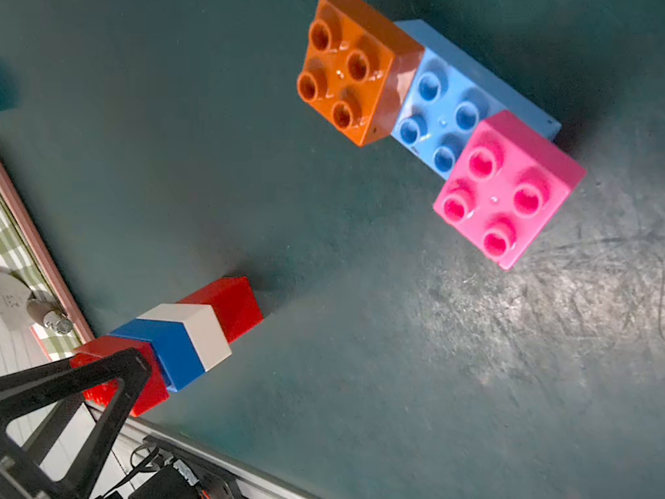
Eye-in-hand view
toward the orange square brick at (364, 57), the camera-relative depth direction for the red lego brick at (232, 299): closer
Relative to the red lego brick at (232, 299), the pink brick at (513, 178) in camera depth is closer.
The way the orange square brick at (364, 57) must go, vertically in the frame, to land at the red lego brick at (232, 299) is down.
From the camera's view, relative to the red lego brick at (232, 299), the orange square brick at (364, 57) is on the right.
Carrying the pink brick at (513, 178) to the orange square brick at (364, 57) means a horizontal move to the left in the frame.
